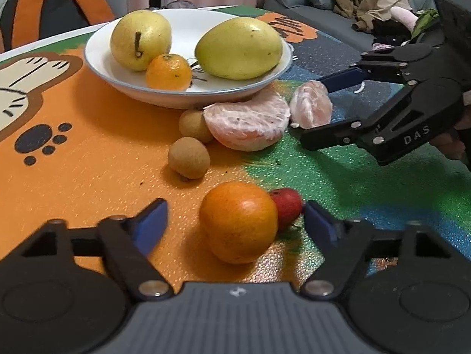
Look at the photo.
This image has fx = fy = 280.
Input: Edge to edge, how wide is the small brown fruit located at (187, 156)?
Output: approx. 28 millimeters
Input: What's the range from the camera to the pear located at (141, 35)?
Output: approx. 221 millimeters
